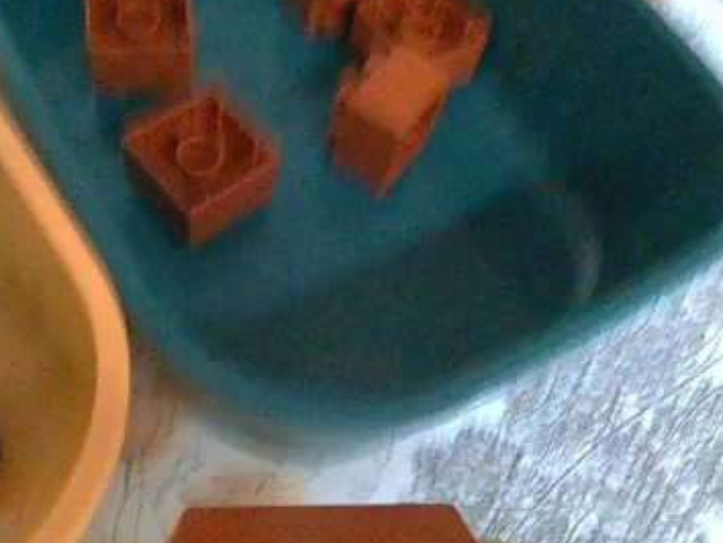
(1) Work out how far the spot at 472,270 is from the camera's viewpoint.
[A] 8 cm
[B] 25 cm
[C] 4 cm
[D] 14 cm
Solution: B
(2) Where along the depth axis is the spot at 548,160, counting from the camera?
[A] 48 cm
[B] 26 cm
[C] 15 cm
Solution: B
(3) How far is the spot at 250,76 from the spot at 384,115?
[A] 6 cm
[B] 2 cm
[C] 10 cm
[D] 4 cm
Solution: A
(4) distance camera the spot at 384,115
[A] 39 cm
[B] 23 cm
Solution: B
(5) What's the depth of the spot at 621,105 in this frame?
[A] 24 cm
[B] 39 cm
[C] 9 cm
[D] 14 cm
Solution: A
